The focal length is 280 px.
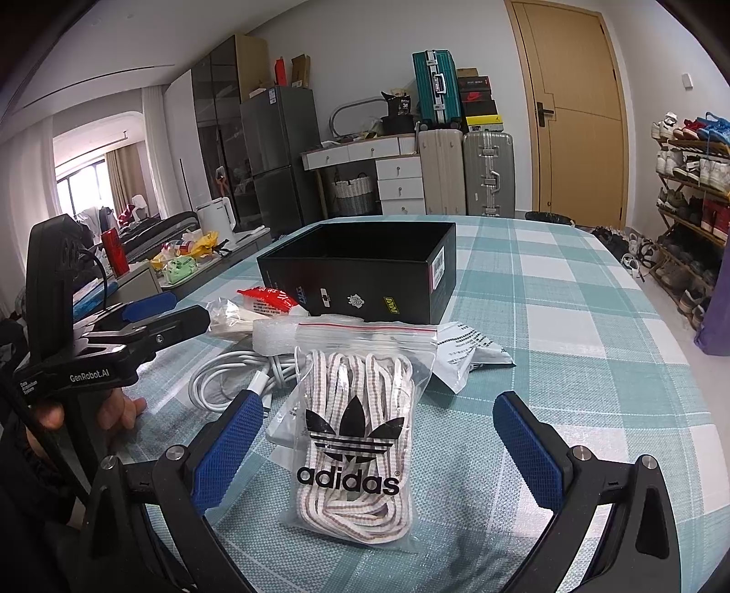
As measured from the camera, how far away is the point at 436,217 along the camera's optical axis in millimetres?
629

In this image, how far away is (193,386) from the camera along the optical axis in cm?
15.3

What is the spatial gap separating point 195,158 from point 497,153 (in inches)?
132.52

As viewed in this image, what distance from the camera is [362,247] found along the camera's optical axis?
35.3cm

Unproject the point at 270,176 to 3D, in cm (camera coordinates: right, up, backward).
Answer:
(-102.6, 133.8, -230.5)

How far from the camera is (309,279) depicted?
244 mm

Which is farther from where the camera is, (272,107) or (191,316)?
(272,107)

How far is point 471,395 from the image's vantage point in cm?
18.4

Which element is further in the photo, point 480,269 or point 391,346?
point 480,269

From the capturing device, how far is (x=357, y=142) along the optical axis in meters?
1.889

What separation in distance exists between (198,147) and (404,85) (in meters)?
2.513

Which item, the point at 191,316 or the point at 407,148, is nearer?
the point at 191,316

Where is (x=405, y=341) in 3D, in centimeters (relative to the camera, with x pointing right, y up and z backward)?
(1.5, -1.4, -15.5)

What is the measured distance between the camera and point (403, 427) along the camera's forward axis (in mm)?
119

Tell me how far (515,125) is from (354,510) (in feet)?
8.434

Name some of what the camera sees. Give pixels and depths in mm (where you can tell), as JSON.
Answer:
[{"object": "open black box", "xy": [365, 269], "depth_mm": 220}, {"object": "table", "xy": [570, 319], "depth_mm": 238}, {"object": "coiled white cable", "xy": [228, 374]}, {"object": "folded printed leaflet", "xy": [470, 351], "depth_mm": 191}]

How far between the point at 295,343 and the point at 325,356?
35 mm

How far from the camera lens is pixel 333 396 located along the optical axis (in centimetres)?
12.6
